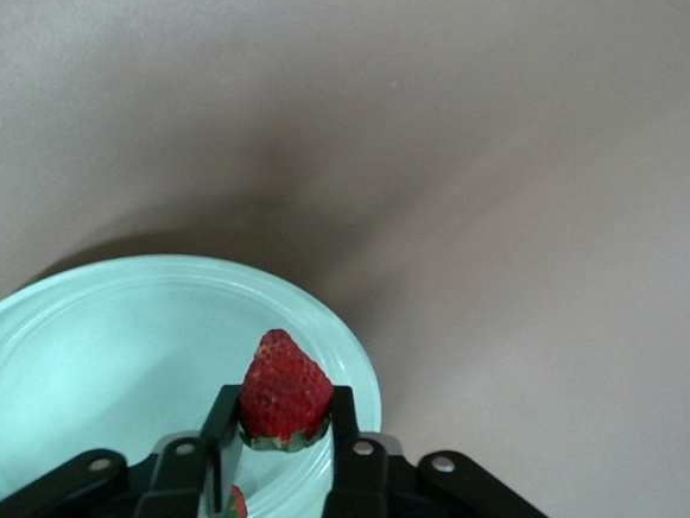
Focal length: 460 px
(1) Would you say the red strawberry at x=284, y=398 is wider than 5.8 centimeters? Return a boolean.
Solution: false
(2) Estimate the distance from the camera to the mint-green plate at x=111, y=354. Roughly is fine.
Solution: around 20 centimeters
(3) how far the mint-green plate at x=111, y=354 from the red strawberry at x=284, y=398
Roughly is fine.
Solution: around 10 centimeters
